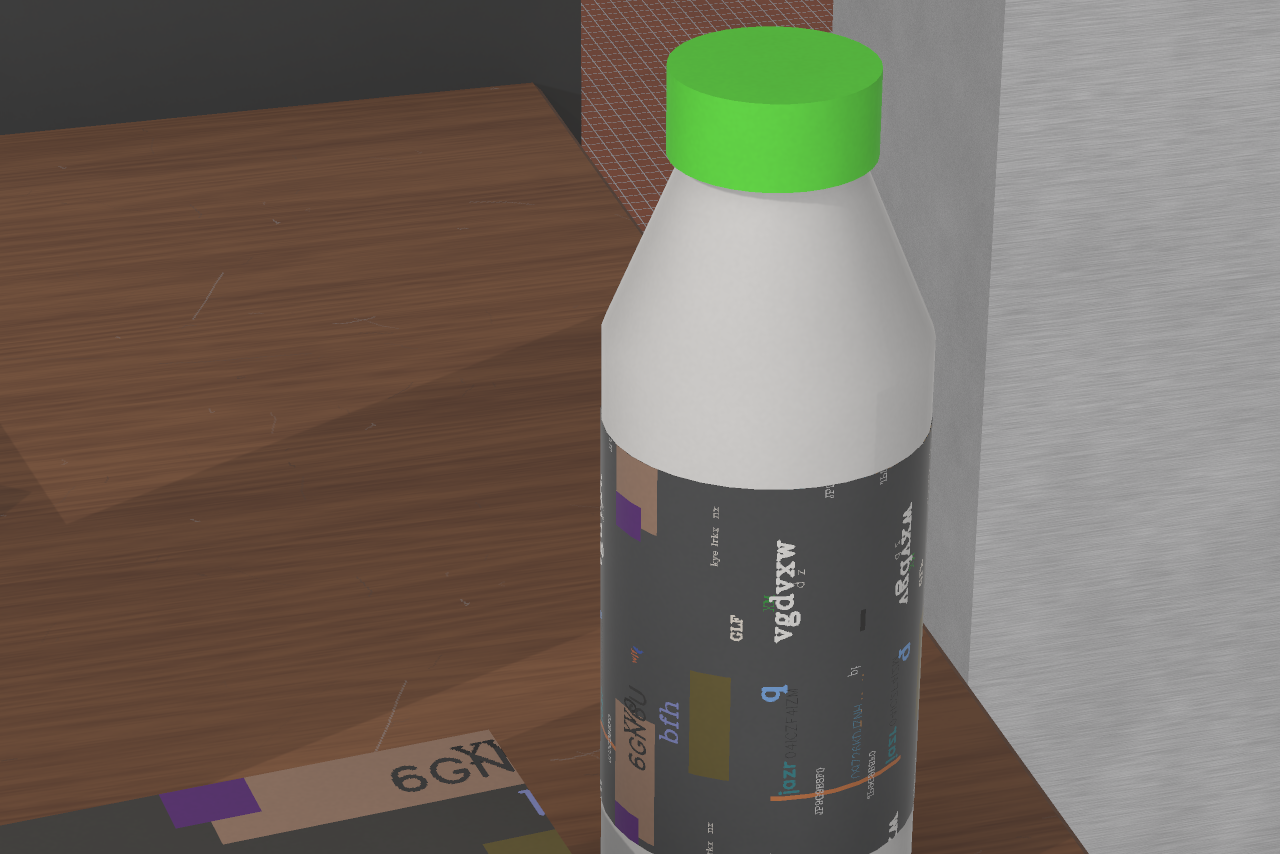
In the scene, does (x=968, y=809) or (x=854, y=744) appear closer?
(x=854, y=744)

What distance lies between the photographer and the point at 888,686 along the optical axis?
1.726 ft

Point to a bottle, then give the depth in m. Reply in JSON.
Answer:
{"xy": [764, 471], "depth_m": 0.501}

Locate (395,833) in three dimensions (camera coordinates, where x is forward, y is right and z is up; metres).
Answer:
(0.509, -0.035, -0.057)

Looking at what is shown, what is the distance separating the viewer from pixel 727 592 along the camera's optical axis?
51.0 centimetres

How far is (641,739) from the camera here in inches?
20.86

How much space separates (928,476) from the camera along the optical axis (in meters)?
0.523

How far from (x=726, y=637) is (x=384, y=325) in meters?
0.237

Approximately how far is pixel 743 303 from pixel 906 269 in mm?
28

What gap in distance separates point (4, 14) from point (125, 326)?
0.375 feet

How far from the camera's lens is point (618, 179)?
107.45 inches

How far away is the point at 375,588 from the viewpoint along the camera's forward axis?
0.639 meters

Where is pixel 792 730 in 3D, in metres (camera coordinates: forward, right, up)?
(0.520, 0.022, -0.044)

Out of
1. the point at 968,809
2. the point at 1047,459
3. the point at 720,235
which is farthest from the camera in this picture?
the point at 1047,459

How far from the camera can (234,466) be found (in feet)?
2.231

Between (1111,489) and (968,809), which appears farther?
(1111,489)

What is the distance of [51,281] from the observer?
75.5cm

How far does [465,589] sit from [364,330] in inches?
4.34
